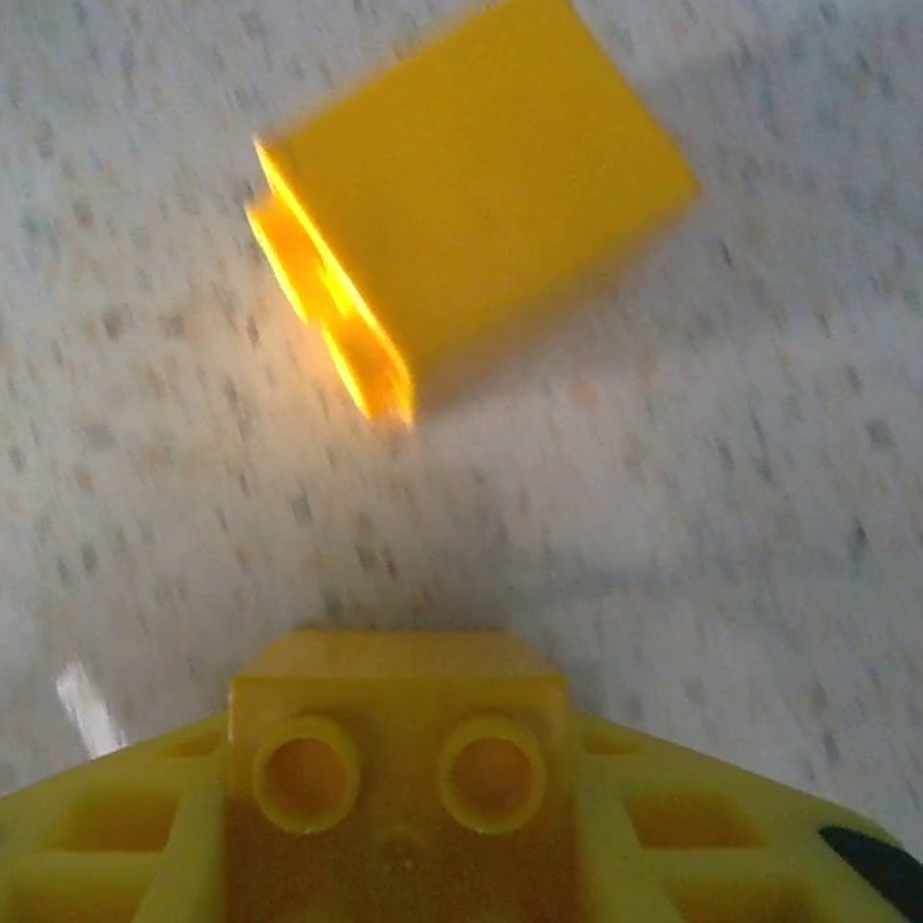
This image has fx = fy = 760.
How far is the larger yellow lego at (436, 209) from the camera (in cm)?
8.6
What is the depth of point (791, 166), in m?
0.11
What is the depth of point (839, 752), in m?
0.10
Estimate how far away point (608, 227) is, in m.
0.08
